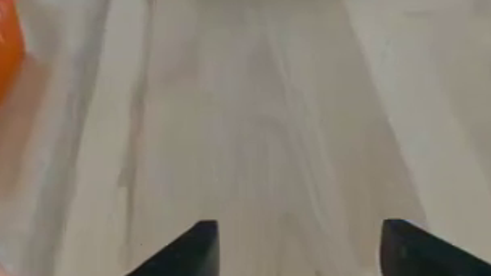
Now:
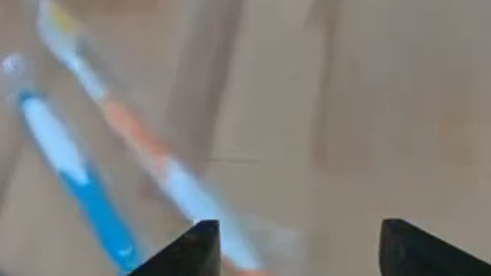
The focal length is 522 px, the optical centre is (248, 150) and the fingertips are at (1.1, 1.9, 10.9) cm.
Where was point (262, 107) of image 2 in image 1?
[88, 245]
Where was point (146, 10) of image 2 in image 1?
[4, 198]
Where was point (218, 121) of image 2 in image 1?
[59, 260]
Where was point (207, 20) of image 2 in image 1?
[49, 197]
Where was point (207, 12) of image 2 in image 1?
[49, 192]
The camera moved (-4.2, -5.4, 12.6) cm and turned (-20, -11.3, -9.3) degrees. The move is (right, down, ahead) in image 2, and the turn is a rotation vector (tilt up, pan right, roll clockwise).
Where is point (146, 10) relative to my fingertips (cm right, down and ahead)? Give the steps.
Match in image 1: (4, 198)
Lens distortion: small
With the camera's turn undone = (4, 198) rotated by (20, 11.3, 9.3) degrees = (124, -16)
Shift in y = -16 - 10 = -26 px
Pixels from centre = -16 - 150 = -166 px
Depth = (focal length × move down - pixels from centre × move ahead) / shift = (522 × (-5.4) - (-166) × 12.6) / (-26) = (-2818.8 - (-2091.6)) / (-26) = -727.2 / (-26) = 28.0 cm
Right of the camera = (x - centre x) × depth / focal length = (146 - 248) × 28.0 / 522 = -5.5 cm
Down from the camera = (y - centre y) × depth / focal length = (10 - 150) × 28.0 / 522 = -7.5 cm
From the fingertips = (right, down, depth) - fingertips = (-5.5, -7.5, 28.0) - (1.1, 1.9, 10.9) = (-6.6, -9.4, 17.1) cm
Between the fingers? no
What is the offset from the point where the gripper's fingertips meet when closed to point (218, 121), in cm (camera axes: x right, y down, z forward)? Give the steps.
Match in image 1: (59, 260)
Lens distortion: small
With the camera's turn undone = (59, 260) rotated by (20, 11.3, 9.3) degrees = (170, 53)
Shift in y = 53 - 121 = -68 px
Pixels from centre = 53 - 150 = -97 px
Depth = (focal length × move down - pixels from centre × move ahead) / shift = (522 × (-5.4) - (-97) × 12.6) / (-68) = (-2818.8 - (-1222.2)) / (-68) = -1596.6 / (-68) = 23.5 cm
Right of the camera = (x - centre x) × depth / focal length = (218 - 248) × 23.5 / 522 = -1.4 cm
Down from the camera = (y - centre y) × depth / focal length = (121 - 150) × 23.5 / 522 = -1.3 cm
From the fingertips = (right, down, depth) - fingertips = (-1.4, -1.3, 23.5) - (1.1, 1.9, 10.9) = (-2.5, -3.2, 12.6) cm
Between the fingers? no
